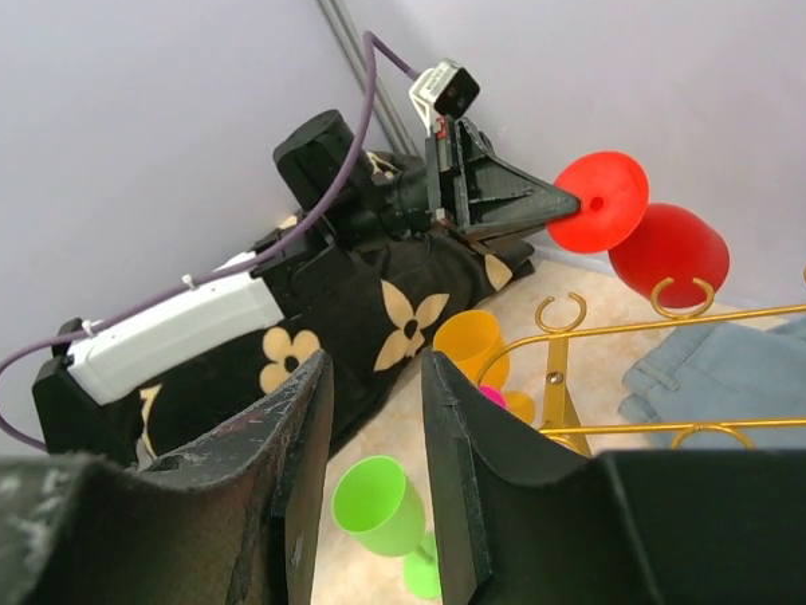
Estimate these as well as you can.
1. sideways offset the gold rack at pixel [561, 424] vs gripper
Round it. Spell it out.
Ten centimetres right.
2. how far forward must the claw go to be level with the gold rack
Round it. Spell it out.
Five centimetres.
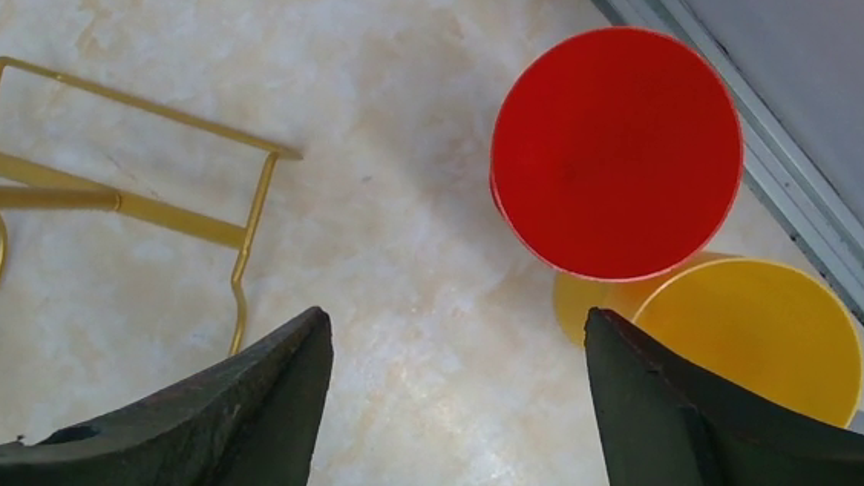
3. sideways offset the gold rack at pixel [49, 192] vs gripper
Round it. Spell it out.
Eighteen centimetres left.
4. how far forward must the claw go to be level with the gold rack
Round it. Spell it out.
Ten centimetres.
